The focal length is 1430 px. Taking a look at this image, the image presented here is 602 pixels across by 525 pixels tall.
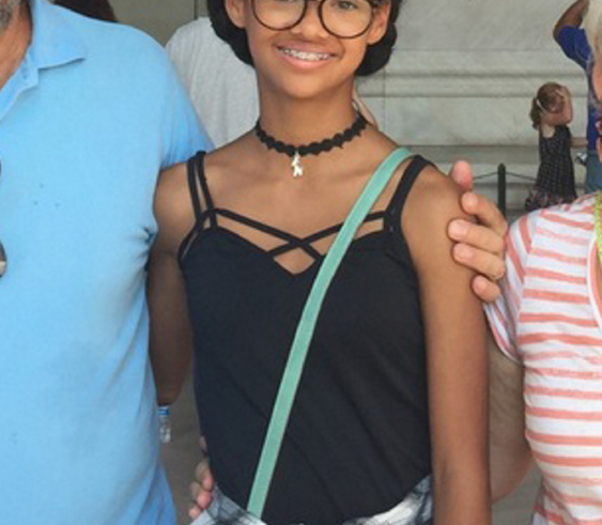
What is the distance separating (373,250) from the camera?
1882 millimetres

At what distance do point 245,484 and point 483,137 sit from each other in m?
7.03

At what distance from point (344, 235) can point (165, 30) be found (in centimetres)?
1121

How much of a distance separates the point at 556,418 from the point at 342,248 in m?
0.35

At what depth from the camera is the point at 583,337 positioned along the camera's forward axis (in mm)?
1854

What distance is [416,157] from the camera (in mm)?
1958

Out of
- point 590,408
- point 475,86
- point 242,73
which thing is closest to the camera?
point 590,408

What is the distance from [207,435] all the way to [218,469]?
2.2 inches

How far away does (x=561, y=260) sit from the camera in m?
1.93

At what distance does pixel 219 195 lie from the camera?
2.01 m

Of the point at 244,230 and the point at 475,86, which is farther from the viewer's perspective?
the point at 475,86

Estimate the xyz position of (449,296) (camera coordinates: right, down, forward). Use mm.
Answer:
(196, 45, 1890)

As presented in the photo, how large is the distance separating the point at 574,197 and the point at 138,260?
5633 mm

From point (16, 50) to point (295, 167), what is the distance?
0.43 m

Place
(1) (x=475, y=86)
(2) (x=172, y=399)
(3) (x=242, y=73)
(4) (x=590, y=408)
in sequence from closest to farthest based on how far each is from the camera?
(4) (x=590, y=408) → (2) (x=172, y=399) → (3) (x=242, y=73) → (1) (x=475, y=86)

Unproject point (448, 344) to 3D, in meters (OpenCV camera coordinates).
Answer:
(0.19, 0.11, 1.88)

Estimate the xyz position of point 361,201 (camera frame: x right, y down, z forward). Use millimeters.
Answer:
(81, -81, 1901)

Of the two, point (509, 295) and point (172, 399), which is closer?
point (509, 295)

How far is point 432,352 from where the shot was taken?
6.20 ft

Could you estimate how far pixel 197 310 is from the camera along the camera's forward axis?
1.97 metres

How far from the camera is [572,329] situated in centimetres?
187

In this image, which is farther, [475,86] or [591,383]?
[475,86]

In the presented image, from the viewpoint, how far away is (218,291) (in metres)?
1.94
